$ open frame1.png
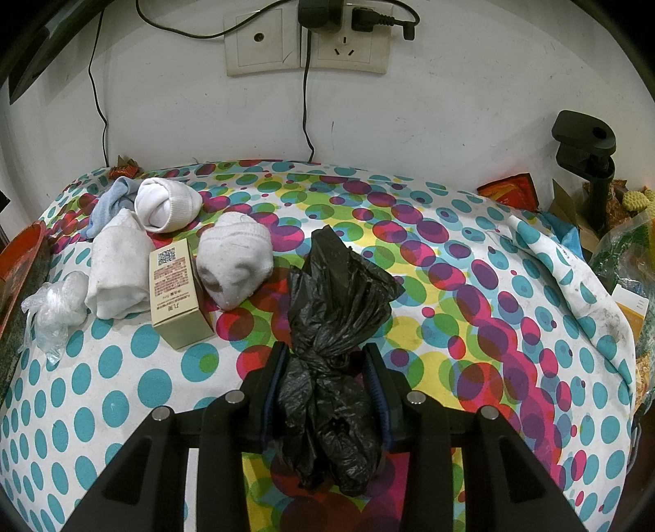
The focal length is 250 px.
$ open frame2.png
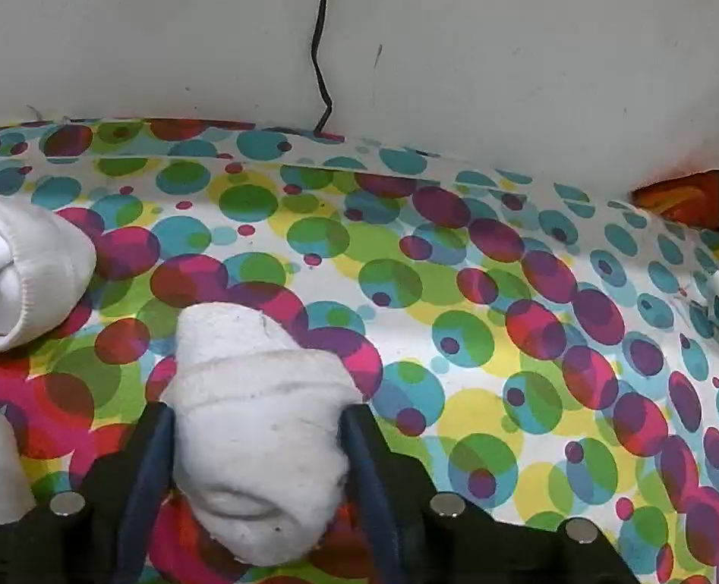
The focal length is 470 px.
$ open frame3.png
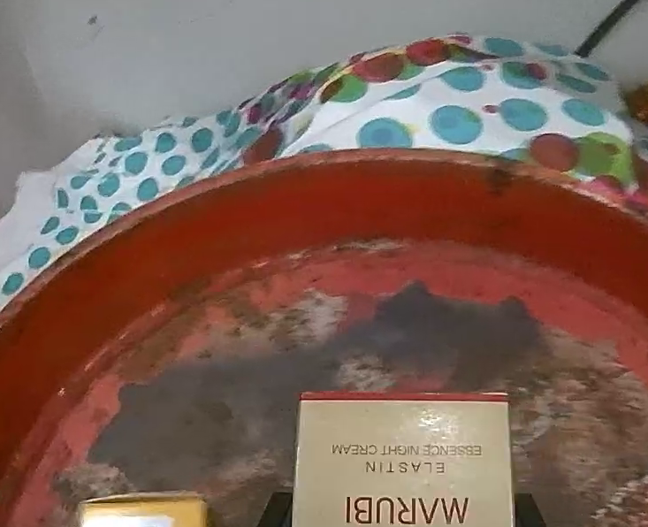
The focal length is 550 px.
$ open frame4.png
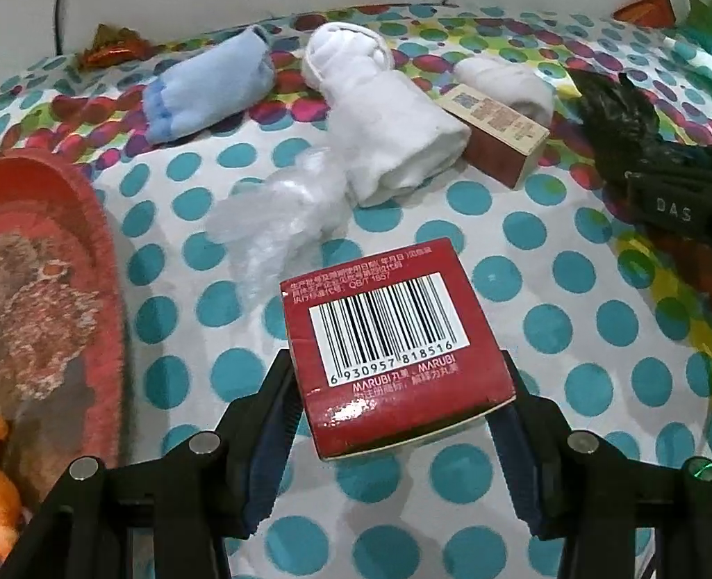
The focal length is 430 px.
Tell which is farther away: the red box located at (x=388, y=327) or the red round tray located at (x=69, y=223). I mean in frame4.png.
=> red round tray
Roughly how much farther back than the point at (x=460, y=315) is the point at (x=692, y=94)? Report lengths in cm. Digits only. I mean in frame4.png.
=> 18
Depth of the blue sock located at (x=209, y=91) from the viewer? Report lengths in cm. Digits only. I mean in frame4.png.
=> 23
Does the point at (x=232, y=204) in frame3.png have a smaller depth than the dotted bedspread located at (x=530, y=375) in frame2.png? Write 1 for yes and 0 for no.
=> 0
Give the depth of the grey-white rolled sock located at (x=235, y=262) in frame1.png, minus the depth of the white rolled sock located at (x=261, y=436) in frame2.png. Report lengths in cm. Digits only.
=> 3
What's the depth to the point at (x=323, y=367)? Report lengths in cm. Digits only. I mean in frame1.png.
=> 9
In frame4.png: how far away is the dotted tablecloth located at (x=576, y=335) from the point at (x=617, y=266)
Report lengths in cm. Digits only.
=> 5
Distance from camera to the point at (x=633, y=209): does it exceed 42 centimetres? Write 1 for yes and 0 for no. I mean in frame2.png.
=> 0
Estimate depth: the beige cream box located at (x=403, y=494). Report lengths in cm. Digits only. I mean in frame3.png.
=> 10
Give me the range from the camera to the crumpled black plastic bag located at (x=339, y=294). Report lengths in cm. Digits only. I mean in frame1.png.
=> 11
